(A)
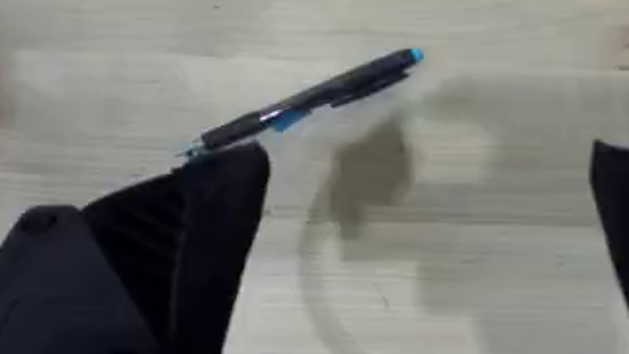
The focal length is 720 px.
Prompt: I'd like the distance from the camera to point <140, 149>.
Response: 0.425 metres

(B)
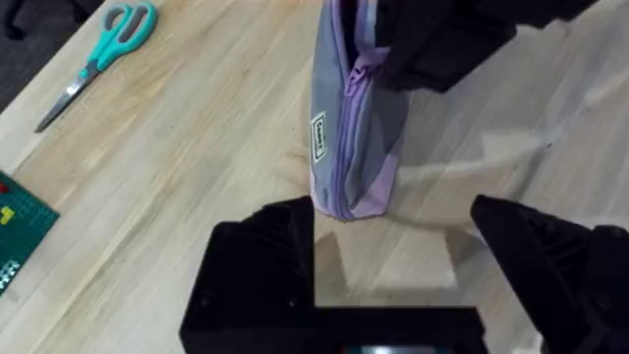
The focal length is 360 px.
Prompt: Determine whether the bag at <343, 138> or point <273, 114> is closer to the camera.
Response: The bag at <343, 138>

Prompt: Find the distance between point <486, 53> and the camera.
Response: 0.167 metres

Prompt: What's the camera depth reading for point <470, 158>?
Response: 0.321 metres

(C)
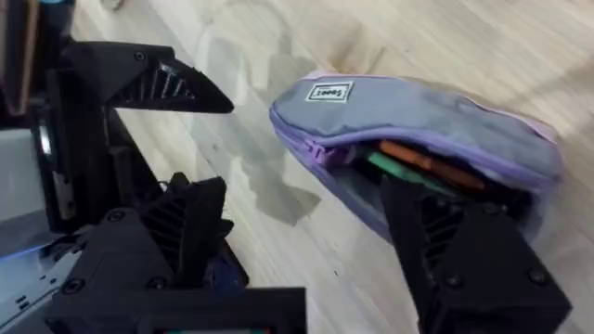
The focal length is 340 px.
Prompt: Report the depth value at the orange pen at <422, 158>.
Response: 0.251 metres

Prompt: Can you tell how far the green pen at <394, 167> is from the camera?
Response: 0.254 metres

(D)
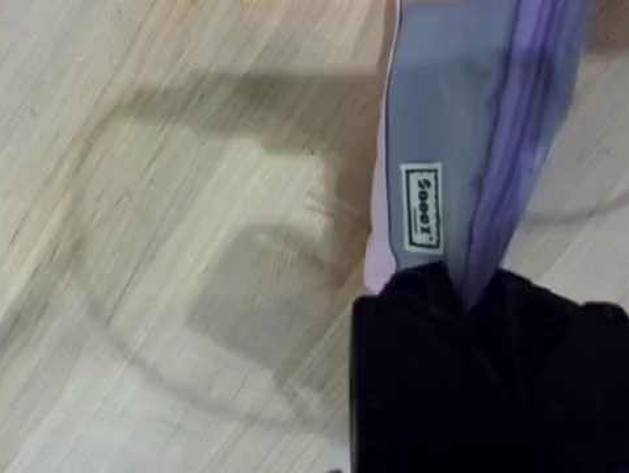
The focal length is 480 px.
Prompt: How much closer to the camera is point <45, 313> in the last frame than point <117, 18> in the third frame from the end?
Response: 0.207 metres

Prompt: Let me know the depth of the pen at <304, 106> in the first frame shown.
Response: 0.407 metres

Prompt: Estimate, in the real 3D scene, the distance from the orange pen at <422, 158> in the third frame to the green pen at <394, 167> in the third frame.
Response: 0.021 metres

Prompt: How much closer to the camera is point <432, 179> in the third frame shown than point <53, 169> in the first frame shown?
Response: 0.184 metres

